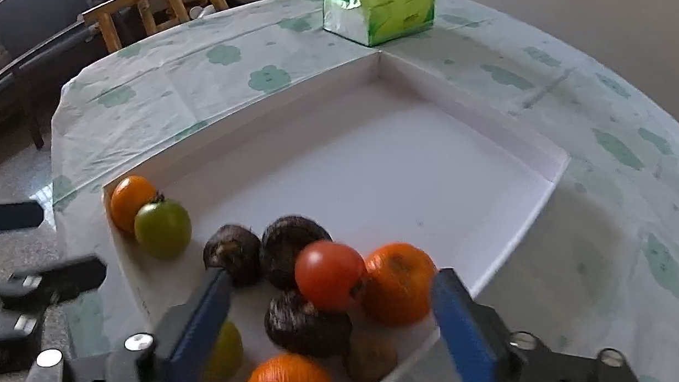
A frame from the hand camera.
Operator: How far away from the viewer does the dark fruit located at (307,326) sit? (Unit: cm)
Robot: About 13.4cm
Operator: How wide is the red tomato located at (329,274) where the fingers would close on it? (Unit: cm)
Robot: About 3.1cm
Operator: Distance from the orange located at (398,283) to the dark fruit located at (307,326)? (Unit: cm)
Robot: About 4.5cm
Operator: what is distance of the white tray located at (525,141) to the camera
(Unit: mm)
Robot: About 238mm
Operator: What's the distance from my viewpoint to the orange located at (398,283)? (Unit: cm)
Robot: About 14.7cm
